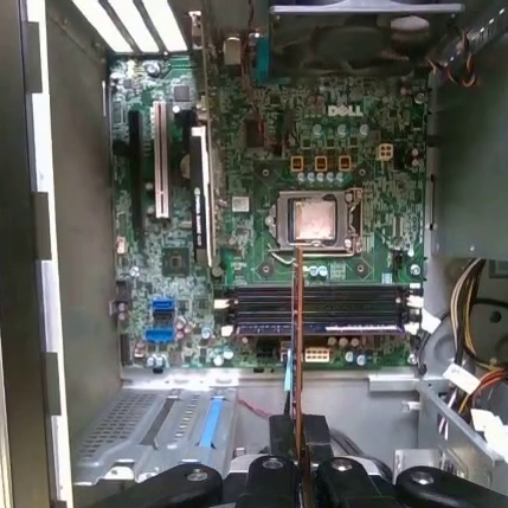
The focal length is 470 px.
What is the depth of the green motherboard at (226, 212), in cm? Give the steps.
Actual size ≈ 24.2 cm
Edges: (115, 211), (423, 215)
Size in pixels = sqrt((423 - 115)^2 + (215 - 211)^2) = 308 px
Distance = focal length * actual size / size in pixels = 470 * 24.2 / 308 = 36.9 cm
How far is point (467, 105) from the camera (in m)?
0.308
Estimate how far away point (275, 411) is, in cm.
40.2
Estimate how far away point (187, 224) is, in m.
0.367
